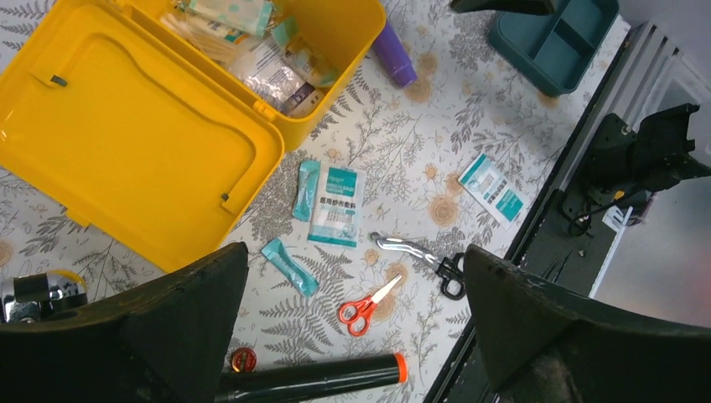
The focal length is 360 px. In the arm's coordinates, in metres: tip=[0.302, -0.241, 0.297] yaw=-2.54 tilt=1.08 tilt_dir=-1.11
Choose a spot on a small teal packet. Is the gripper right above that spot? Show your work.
Small teal packet: pixel (289, 268)
Where the gripper would land: (292, 266)
Gap right in the image ≈ -0.003 m
Gap up in the image ≈ -0.002 m
Image right, in the arm's axes = (cos(yaw), sin(yaw)) = (cos(-2.54), sin(-2.54)) = (-0.824, -0.566)
Image up, in the arm's axes = (-sin(yaw), cos(yaw)) = (0.566, -0.824)
Move = gap right × image right + gap up × image up = -0.003 × (-0.824, -0.566) + (-0.002) × (0.566, -0.824) = (0.001, 0.003) m
New position = tip + move = (0.302, -0.241) + (0.001, 0.003) = (0.303, -0.238) m
Length of the move = √(0.001² + 0.003²) = 0.003 m
Lined up (within 0.02 m)? 0.003 < 0.02, so yes
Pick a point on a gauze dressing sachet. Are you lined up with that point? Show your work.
Gauze dressing sachet: pixel (336, 214)
Where the gripper would land: (292, 266)
Gap right in the image ≈ 0.051 m
Gap up in the image ≈ 0.062 m
Image right, in the arm's axes = (cos(yaw), sin(yaw)) = (cos(-2.54), sin(-2.54)) = (-0.824, -0.566)
Image up, in the arm's axes = (-sin(yaw), cos(yaw)) = (0.566, -0.824)
Move = gap right × image right + gap up × image up = 0.051 × (-0.824, -0.566) + 0.062 × (0.566, -0.824) = (-0.007, -0.080) m
New position = tip + move = (0.302, -0.241) + (-0.007, -0.080) = (0.295, -0.321) m
Length of the move = √((-0.007)² + (-0.080)²) = 0.080 m
Lined up (within 0.02 m)? 0.080 ≥ 0.02, so no
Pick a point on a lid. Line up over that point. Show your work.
Lid: pixel (129, 138)
Where the gripper would land: (292, 266)
Gap right in the image ≈ -0.156 m
Gap up in the image ≈ 0.110 m
Image right, in the arm's axes = (cos(yaw), sin(yaw)) = (cos(-2.54), sin(-2.54)) = (-0.824, -0.566)
Image up, in the arm's axes = (-sin(yaw), cos(yaw)) = (0.566, -0.824)
Move = gap right × image right + gap up × image up = -0.156 × (-0.824, -0.566) + 0.110 × (0.566, -0.824) = (0.191, -0.002) m
New position = tip + move = (0.302, -0.241) + (0.191, -0.002) = (0.493, -0.243) m
Length of the move = √(0.191² + (-0.002)²) = 0.191 m
Lined up before moving (within 0.02 m)? 0.191 ≥ 0.02, so no
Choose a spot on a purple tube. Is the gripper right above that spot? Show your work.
Purple tube: pixel (388, 48)
Where the gripper would land: (292, 266)
Gap right in the image ≈ 0.107 m
Gap up in the image ≈ 0.275 m
Image right, in the arm's axes = (cos(yaw), sin(yaw)) = (cos(-2.54), sin(-2.54)) = (-0.824, -0.566)
Image up, in the arm's axes = (-sin(yaw), cos(yaw)) = (0.566, -0.824)
Move = gap right × image right + gap up × image up = 0.107 × (-0.824, -0.566) + 0.275 × (0.566, -0.824) = (0.067, -0.287) m
New position = tip + move = (0.302, -0.241) + (0.067, -0.287) = (0.369, -0.528) m
Length of the move = √(0.067² + (-0.287)²) = 0.295 m
Lined up (within 0.02 m)? 0.295 ≥ 0.02, so no
